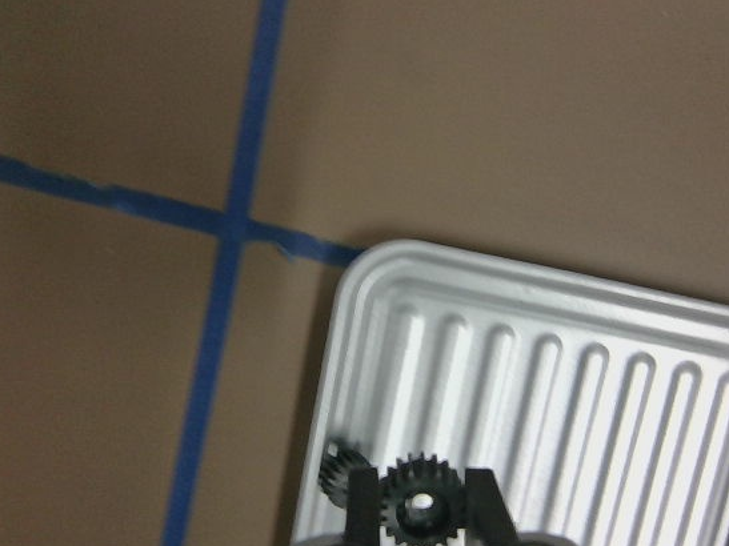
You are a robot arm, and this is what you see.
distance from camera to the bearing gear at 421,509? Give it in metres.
Estimated at 0.143 m.
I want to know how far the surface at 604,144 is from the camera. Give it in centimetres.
Around 24.9 cm.
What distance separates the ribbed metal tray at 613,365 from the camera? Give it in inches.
Maybe 10.1 in.
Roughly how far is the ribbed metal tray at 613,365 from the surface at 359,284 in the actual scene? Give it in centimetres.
Looks like 11.2 cm.
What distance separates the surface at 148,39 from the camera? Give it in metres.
0.242 m or so.
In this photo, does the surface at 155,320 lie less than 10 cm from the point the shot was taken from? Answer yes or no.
No
